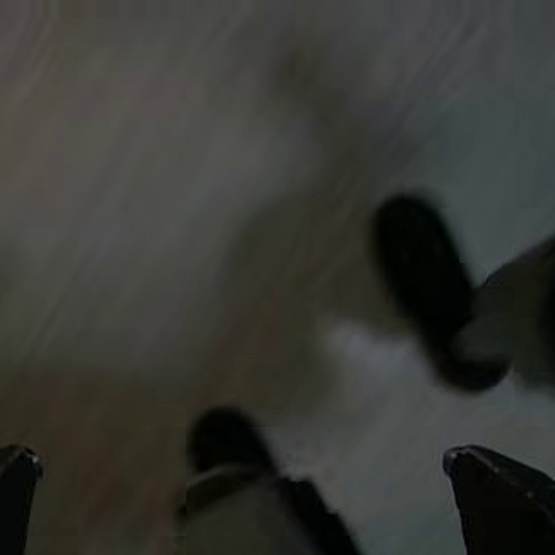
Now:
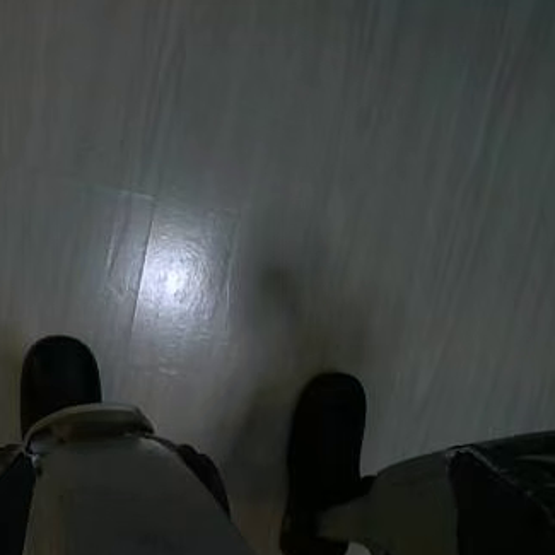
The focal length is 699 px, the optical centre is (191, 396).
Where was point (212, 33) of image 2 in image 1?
out of view
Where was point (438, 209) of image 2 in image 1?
out of view
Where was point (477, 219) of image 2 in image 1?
out of view
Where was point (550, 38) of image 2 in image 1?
out of view
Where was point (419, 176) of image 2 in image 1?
out of view
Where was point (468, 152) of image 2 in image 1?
out of view
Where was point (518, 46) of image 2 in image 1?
out of view
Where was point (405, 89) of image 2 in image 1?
out of view
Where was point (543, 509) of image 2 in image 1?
on the gripper
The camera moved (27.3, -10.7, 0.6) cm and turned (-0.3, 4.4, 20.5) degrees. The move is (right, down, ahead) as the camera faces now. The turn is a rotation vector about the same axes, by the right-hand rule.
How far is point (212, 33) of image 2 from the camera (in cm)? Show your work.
Match in image 1: out of view, so can't triangulate
Estimated depth ≈ 57.0 cm
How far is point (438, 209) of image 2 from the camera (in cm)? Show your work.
Match in image 1: out of view, so can't triangulate
Estimated depth ≈ 61.5 cm
